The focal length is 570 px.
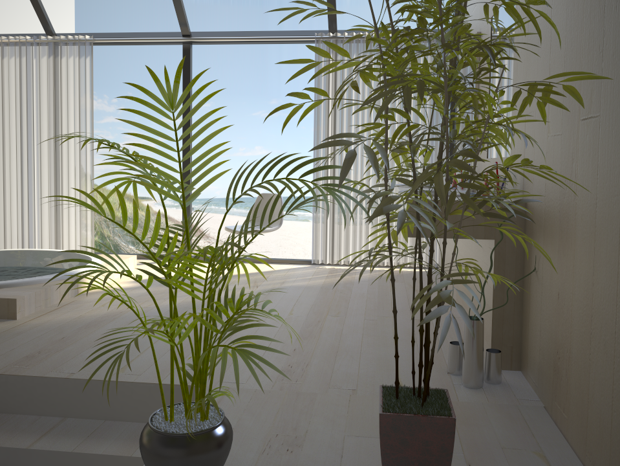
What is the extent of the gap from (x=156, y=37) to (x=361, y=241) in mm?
2642

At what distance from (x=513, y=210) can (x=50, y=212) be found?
5030mm

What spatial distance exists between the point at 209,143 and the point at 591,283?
1425 cm

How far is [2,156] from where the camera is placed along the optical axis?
5476mm

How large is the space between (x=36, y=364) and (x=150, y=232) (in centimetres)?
1283

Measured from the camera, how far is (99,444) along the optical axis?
2.29 m

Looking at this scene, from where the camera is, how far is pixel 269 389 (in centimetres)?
240

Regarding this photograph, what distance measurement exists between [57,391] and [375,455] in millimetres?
1436

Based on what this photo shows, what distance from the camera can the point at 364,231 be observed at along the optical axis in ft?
17.0

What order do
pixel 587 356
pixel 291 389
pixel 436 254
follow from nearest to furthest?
1. pixel 587 356
2. pixel 291 389
3. pixel 436 254

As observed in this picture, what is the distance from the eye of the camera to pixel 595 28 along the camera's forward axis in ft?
5.70

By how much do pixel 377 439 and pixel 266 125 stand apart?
46.0 ft

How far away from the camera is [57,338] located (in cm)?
304

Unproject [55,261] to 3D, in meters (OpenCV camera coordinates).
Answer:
(-2.18, 0.24, 4.96)

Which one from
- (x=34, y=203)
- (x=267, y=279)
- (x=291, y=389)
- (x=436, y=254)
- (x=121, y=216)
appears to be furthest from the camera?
(x=121, y=216)

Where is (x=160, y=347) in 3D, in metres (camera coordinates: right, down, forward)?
(-0.75, 0.57, 2.93)

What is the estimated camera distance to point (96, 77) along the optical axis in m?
14.1

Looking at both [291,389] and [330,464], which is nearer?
[330,464]

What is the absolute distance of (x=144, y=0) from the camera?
47.2 feet

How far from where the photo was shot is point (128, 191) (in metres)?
14.8

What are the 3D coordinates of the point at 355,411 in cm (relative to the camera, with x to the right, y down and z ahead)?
(17, 67, 220)

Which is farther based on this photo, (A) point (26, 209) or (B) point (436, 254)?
(A) point (26, 209)

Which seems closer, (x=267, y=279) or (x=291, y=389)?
(x=291, y=389)
